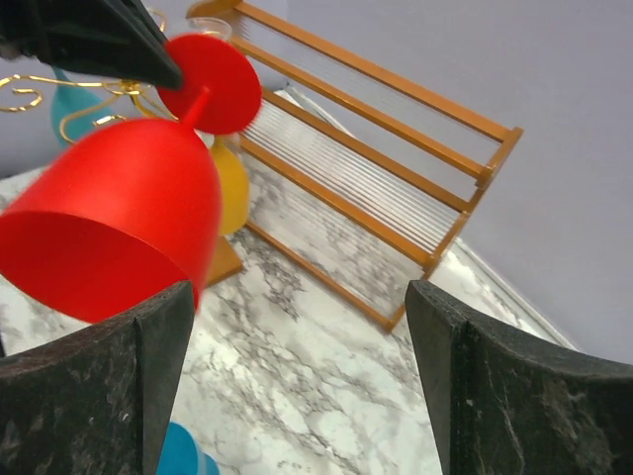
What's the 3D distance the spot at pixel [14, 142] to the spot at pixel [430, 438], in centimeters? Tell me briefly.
Roughly 89.6 centimeters.

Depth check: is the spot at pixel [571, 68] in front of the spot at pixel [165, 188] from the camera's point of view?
no

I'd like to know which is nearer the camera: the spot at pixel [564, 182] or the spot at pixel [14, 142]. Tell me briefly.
The spot at pixel [564, 182] is the nearer one.

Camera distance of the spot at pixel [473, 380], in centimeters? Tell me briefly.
The camera is 9.0 centimeters from the spot at pixel [473, 380].

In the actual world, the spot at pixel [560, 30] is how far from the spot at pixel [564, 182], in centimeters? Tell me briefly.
It's about 19.9 centimeters.

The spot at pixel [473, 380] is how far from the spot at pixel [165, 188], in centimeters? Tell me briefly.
Close to 12.6 centimeters.

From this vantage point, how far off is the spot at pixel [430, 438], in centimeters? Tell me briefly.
Somewhere near 53.5 centimeters.

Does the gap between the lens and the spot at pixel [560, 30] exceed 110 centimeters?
no

